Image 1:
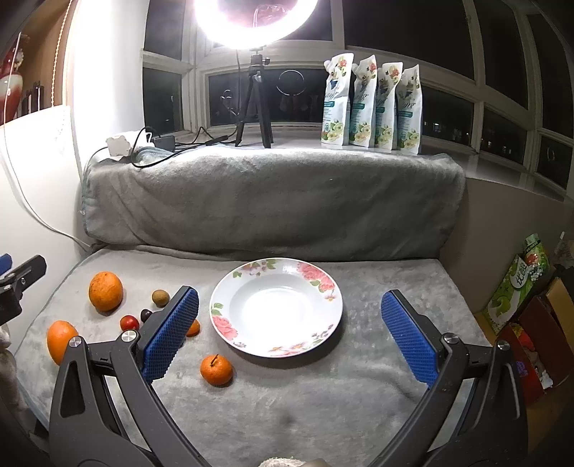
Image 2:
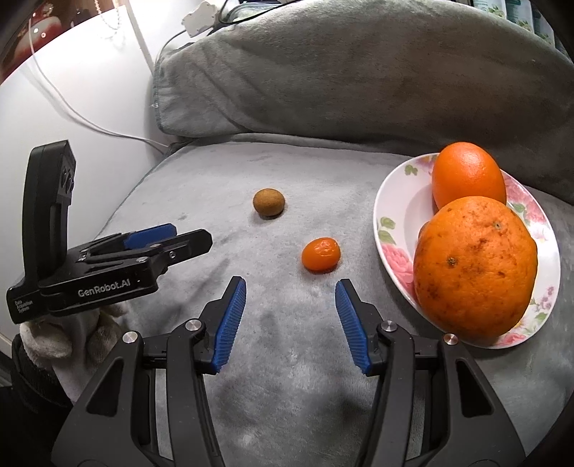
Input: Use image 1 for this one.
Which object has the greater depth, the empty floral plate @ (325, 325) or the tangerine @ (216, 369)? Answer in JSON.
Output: {"value": "empty floral plate"}
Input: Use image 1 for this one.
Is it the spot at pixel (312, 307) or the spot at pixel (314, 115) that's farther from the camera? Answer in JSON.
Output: {"value": "spot at pixel (314, 115)"}
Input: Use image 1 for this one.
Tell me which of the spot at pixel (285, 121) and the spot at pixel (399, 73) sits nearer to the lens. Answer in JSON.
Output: {"value": "spot at pixel (399, 73)"}
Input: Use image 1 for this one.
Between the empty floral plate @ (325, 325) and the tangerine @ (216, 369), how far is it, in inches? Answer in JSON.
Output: {"value_in": 5.6}
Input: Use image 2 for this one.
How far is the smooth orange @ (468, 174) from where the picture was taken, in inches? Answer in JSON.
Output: {"value_in": 4.4}
